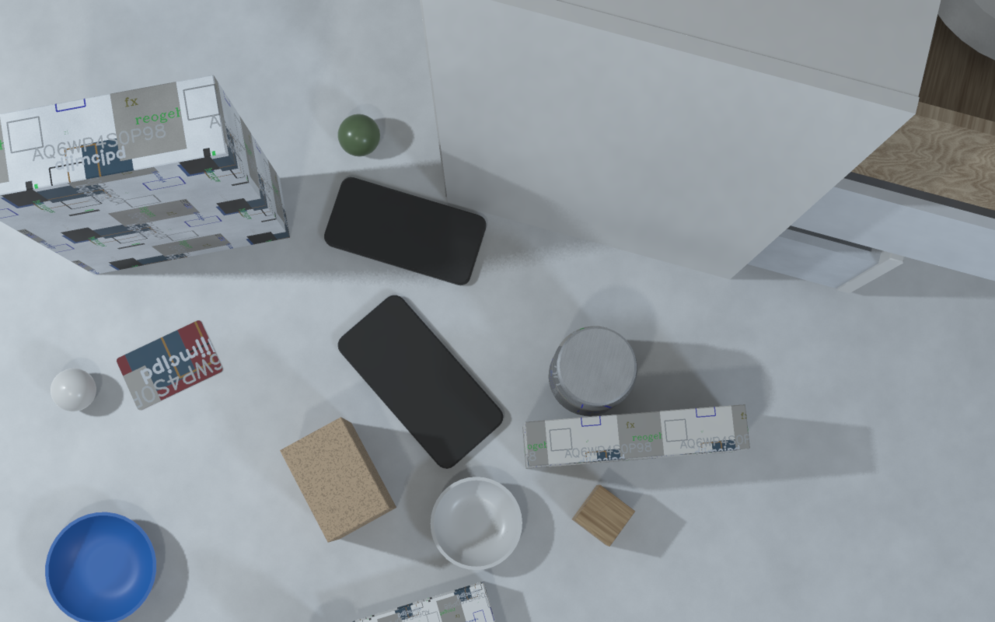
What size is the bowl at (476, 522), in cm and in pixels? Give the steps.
Real size: about 8.2 cm
Opposite edges: (443, 555), (508, 491)
Apparent size = sqrt((508 - 443)^2 + (555 - 491)^2) = 91 px
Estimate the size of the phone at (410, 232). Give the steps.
Real size: about 14.3 cm
Opposite edges: (332, 209), (477, 253)
Apparent size = sqrt((477 - 332)^2 + (253 - 209)^2) = 152 px
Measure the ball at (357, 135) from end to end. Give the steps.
Real size: about 3.9 cm
Opposite edges: (337, 135), (379, 135)
Apparent size = 379 - 337 = 42 px
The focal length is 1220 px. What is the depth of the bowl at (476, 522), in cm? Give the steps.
Distance from the camera = focal length * real size / apparent size = 1220 * 8.2 / 91 = 109.9 cm
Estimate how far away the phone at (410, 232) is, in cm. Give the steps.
Distance from the camera = focal length * real size / apparent size = 1220 * 14.3 / 152 = 114.8 cm
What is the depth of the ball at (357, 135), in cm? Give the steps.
Distance from the camera = focal length * real size / apparent size = 1220 * 3.9 / 42 = 113.3 cm
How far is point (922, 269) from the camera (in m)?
1.159
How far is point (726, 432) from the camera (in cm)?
104.6
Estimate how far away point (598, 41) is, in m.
0.680
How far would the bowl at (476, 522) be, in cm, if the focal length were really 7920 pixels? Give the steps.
Distance from the camera = focal length * real size / apparent size = 7920 * 8.2 / 91 = 713.7 cm
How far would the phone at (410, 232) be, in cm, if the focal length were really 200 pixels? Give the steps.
Distance from the camera = focal length * real size / apparent size = 200 * 14.3 / 152 = 18.8 cm
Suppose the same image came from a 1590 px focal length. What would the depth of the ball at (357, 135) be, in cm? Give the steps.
Distance from the camera = focal length * real size / apparent size = 1590 * 3.9 / 42 = 147.6 cm
